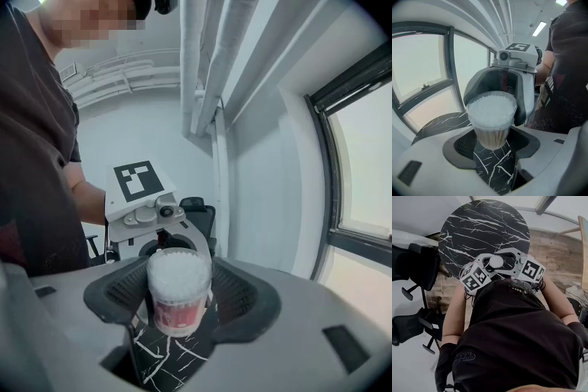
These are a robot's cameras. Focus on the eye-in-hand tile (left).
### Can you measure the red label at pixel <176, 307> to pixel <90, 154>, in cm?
Approx. 215.6 centimetres.

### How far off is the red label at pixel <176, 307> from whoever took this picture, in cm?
Approx. 7.1 centimetres.

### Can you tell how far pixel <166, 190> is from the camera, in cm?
Approx. 13.9 centimetres.

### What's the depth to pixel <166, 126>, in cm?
Approx. 146.5 centimetres.

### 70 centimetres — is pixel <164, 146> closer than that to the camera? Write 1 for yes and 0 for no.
0

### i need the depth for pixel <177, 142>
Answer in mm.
Approx. 1485 millimetres.

